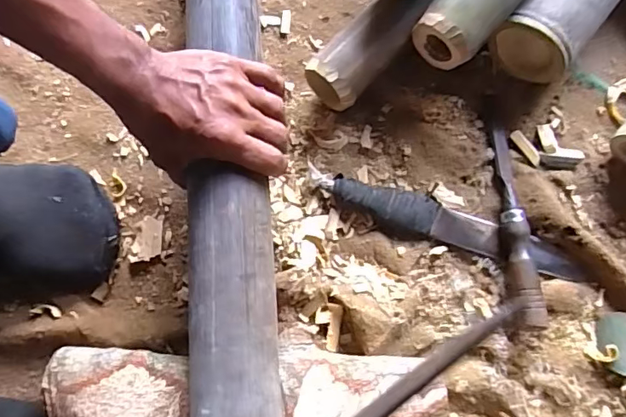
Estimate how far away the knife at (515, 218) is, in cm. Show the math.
Edges: (489, 106), (535, 331)
Actual size parallel to the image plane ≈ 22.0 cm
Size in pixels = √((535 − 489)² + (331 − 106)²) = 230 px
Focal length ≈ 510 px
Depth = focal length × actual size ÷ size in pixels = 510 × 22.0 ÷ 230 = 48.8 cm
